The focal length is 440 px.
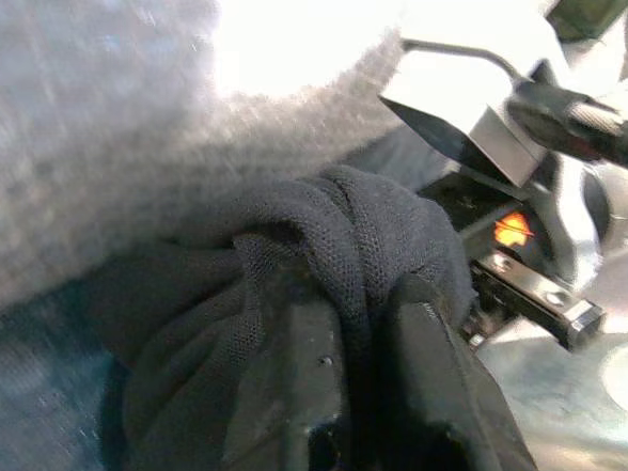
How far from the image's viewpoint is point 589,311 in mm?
127

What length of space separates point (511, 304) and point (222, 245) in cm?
9.5

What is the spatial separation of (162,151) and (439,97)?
0.08 metres

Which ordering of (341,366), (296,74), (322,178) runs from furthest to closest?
(296,74) → (322,178) → (341,366)

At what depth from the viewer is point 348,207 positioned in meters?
0.09

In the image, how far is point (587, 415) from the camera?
0.27 m

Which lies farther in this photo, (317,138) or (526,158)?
(317,138)

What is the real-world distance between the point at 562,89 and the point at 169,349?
0.386 ft

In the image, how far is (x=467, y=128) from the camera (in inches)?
4.03

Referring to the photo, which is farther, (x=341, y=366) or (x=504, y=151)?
(x=504, y=151)

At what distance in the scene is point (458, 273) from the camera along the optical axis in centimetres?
10.3

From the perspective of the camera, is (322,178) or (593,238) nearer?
(322,178)

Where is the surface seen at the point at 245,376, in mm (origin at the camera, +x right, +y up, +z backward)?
(-11, -22, -67)

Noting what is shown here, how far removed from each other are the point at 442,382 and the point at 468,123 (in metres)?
0.07

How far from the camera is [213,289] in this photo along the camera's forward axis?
0.390ft

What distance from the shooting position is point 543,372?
0.975ft

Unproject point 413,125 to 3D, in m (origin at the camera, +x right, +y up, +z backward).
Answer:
(0.029, 0.032, -0.126)

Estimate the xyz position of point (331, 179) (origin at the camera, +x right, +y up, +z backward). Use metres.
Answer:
(0.004, 0.012, -0.095)

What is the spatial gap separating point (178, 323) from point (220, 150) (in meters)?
0.06

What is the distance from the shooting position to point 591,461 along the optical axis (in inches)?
10.49

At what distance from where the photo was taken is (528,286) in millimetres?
138

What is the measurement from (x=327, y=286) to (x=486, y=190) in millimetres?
93

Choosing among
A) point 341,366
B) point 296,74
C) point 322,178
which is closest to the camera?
point 341,366
